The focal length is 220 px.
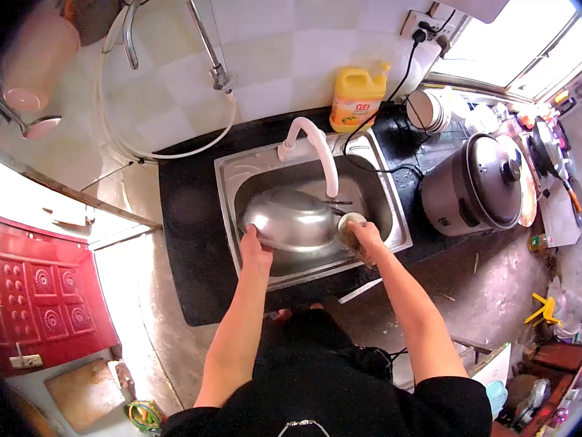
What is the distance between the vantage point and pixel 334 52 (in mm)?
430

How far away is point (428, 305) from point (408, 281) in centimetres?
6.5

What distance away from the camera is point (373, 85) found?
1.627ft

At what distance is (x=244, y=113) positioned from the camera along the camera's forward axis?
0.602m

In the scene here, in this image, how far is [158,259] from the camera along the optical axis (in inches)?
49.63

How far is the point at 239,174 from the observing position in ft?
2.075

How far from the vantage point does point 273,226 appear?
0.528 meters

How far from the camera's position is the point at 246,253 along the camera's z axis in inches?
17.17

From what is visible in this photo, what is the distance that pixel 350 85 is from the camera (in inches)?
19.66

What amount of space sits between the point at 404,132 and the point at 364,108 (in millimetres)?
237

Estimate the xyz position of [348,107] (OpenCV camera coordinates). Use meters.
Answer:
(0.157, -0.310, 0.555)

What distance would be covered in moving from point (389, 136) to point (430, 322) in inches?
24.16

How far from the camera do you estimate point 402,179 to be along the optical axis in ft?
2.116

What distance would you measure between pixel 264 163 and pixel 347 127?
0.271 metres

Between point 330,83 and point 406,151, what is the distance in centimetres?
36.6

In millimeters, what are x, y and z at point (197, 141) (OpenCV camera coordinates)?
(-282, -228, 599)

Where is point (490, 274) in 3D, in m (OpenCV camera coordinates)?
(1.511, 0.441, 1.153)
